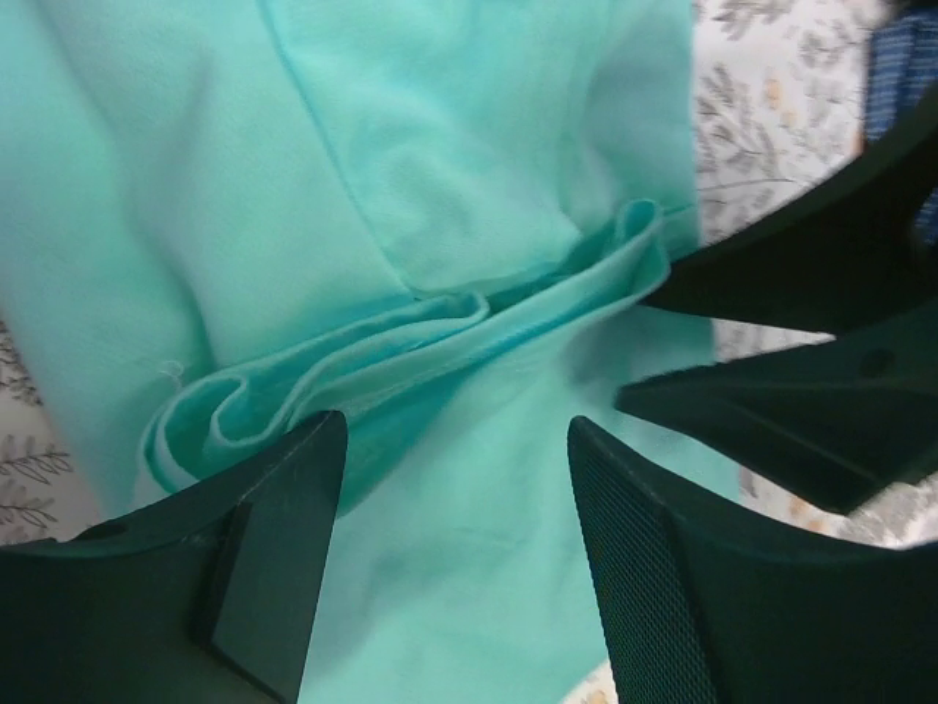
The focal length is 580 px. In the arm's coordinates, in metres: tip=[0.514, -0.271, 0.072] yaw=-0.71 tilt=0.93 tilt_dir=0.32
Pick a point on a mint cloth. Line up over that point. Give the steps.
Mint cloth: pixel (399, 213)
Going straight down, the gripper lands at: (401, 409)
Error right in the image ≈ -0.003 m
Error up in the image ≈ 0.057 m
Image right, in the arm's axes = (cos(yaw), sin(yaw)) = (cos(-0.71), sin(-0.71)) = (0.758, -0.652)
Image up, in the arm's axes = (-sin(yaw), cos(yaw)) = (0.652, 0.758)
Move = error right × image right + error up × image up = -0.003 × (0.758, -0.652) + 0.057 × (0.652, 0.758) = (0.035, 0.045) m
New position = tip + move = (0.514, -0.271) + (0.035, 0.045) = (0.549, -0.226) m
Distance to move = √(0.035² + 0.045²) = 0.057 m
Lined up already (within 0.02 m)? 0.057 ≥ 0.02, so no
